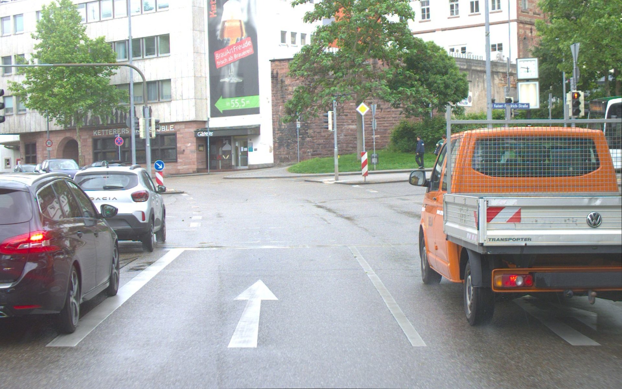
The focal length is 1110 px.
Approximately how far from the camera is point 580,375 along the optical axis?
860 cm

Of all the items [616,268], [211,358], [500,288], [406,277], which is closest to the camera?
[211,358]

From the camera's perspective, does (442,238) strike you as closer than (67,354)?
No

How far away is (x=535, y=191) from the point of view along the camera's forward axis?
11.2m

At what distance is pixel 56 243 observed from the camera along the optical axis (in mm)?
9239

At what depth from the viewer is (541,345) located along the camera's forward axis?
9.49 metres

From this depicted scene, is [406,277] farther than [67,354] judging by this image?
Yes

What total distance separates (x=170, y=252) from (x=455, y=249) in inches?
319

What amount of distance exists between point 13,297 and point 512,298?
160 inches

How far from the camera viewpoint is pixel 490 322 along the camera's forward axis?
9.52 metres

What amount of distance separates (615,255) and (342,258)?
28.1 ft

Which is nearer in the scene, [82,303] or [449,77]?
[82,303]

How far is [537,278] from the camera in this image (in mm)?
9275

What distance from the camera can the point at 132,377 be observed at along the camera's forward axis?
831 cm

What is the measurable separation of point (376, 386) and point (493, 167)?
379 centimetres

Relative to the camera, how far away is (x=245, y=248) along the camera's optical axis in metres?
19.5

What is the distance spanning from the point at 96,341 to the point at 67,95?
7120 cm

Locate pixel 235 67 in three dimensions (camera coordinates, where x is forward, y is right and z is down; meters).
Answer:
(79.96, -5.30, -8.81)

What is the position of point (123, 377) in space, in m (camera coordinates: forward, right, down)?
(8.28, -1.38, 1.39)

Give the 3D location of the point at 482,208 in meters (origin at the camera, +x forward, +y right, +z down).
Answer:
(9.33, 1.45, 0.15)

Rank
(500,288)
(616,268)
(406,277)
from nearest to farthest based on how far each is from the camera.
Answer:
(500,288) → (616,268) → (406,277)

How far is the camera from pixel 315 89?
63893 millimetres

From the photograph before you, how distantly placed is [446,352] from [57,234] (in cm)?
343
